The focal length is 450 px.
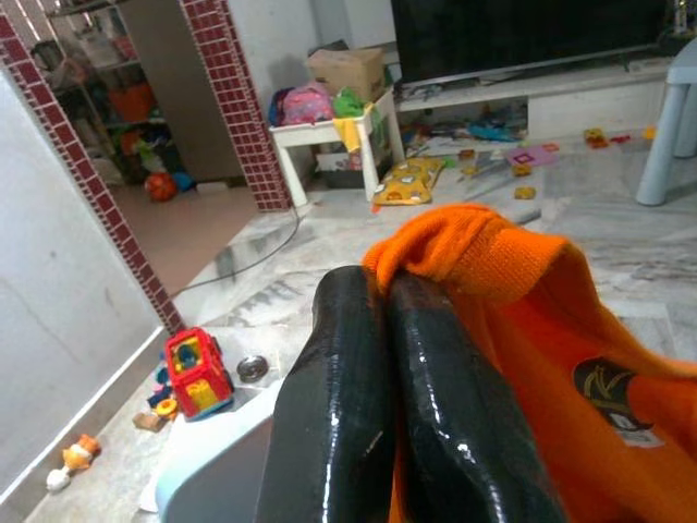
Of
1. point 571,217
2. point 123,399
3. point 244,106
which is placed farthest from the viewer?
point 244,106

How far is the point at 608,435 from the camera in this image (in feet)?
0.398

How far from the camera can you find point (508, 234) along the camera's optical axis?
8.5 cm

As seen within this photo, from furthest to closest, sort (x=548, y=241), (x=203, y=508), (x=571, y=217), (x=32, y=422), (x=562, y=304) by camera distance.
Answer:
(x=571, y=217), (x=32, y=422), (x=203, y=508), (x=562, y=304), (x=548, y=241)

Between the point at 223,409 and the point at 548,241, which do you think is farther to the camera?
the point at 223,409

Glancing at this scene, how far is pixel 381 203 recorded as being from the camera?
1735 mm

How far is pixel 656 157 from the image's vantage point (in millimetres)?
1334

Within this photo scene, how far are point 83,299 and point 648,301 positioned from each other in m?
1.404

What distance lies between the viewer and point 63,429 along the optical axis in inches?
41.63

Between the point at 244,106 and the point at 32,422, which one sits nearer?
the point at 32,422

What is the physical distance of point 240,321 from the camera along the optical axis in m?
1.344

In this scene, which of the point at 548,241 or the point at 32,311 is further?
the point at 32,311

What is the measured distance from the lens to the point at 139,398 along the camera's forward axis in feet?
3.909

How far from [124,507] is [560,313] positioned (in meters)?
1.114

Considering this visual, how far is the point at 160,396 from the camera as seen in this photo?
114.1cm

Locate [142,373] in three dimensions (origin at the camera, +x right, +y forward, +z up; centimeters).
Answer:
(-58.5, 122.9, -31.0)

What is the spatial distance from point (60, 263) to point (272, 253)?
698 millimetres

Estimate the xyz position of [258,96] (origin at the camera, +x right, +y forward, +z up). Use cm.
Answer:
(-36.8, 174.1, 65.2)

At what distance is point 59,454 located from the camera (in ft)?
3.414

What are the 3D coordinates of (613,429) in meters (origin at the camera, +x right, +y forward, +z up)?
(0.075, 0.126, -0.048)

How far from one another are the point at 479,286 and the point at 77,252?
1241 mm

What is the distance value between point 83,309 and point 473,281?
1.242m

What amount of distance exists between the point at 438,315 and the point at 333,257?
1453mm
